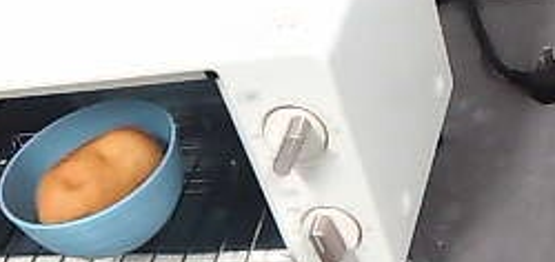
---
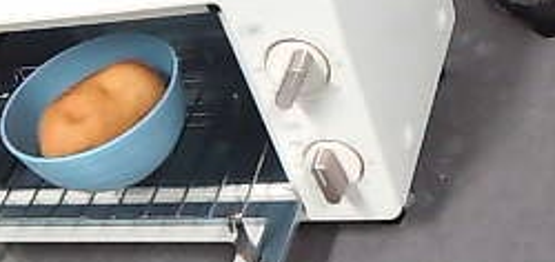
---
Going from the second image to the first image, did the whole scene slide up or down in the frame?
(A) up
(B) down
B
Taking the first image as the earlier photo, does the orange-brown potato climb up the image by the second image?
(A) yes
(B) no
A
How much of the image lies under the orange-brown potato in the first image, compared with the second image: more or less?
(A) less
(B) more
A
